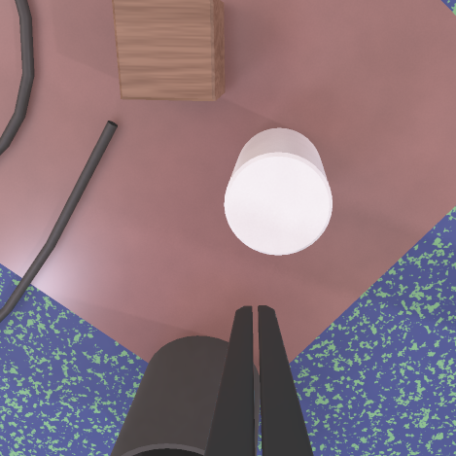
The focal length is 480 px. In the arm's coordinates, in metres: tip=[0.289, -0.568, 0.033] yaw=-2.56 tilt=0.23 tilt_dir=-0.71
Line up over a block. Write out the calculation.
Block: pixel (169, 47)
Spot straight below the gripper: (269, 173)
Offset right in the image ~ -0.044 m
Offset up in the image ~ 0.050 m
Image right, in the arm's axes = (cos(yaw), sin(yaw)) = (cos(-2.56), sin(-2.56)) = (-0.836, -0.549)
Image up, in the arm's axes = (-sin(yaw), cos(yaw)) = (0.549, -0.836)
Move = offset right * image right + offset up * image up = -0.044 * (-0.836, -0.549) + 0.050 * (0.549, -0.836) = (0.064, -0.018) m
Goal = tip + move = (0.289, -0.568) + (0.064, -0.018) = (0.353, -0.586) m
Distance to move = sqrt(0.064**2 + (-0.018)**2) = 0.066 m
Lined up before the move (within 0.02 m)? 0.066 >= 0.02, so no
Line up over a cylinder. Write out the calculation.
Cylinder: pixel (278, 193)
Spot straight below the gripper: (269, 173)
Offset right in the image ~ 0.004 m
Offset up in the image ~ -0.010 m
Image right, in the arm's axes = (cos(yaw), sin(yaw)) = (cos(-2.56), sin(-2.56)) = (-0.836, -0.549)
Image up, in the arm's axes = (-sin(yaw), cos(yaw)) = (0.549, -0.836)
Move = offset right * image right + offset up * image up = 0.004 * (-0.836, -0.549) + (-0.010) * (0.549, -0.836) = (-0.009, 0.006) m
Goal = tip + move = (0.289, -0.568) + (-0.009, 0.006) = (0.280, -0.562) m
Distance to move = sqrt((-0.009)**2 + 0.006**2) = 0.011 m
Lined up before the move (within 0.02 m)? 0.011 < 0.02, so yes
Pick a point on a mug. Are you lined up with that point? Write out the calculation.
Mug: pixel (168, 422)
Spot straight below the gripper: (269, 173)
Offset right in the image ~ -0.051 m
Offset up in the image ~ -0.125 m
Image right, in the arm's axes = (cos(yaw), sin(yaw)) = (cos(-2.56), sin(-2.56)) = (-0.836, -0.549)
Image up, in the arm's axes = (-sin(yaw), cos(yaw)) = (0.549, -0.836)
Move = offset right * image right + offset up * image up = -0.051 * (-0.836, -0.549) + (-0.125) * (0.549, -0.836) = (-0.026, 0.132) m
Goal = tip + move = (0.289, -0.568) + (-0.026, 0.132) = (0.263, -0.436) m
Distance to move = sqrt((-0.026)**2 + 0.132**2) = 0.135 m
Lined up (within 0.02 m)? 0.135 >= 0.02, so no
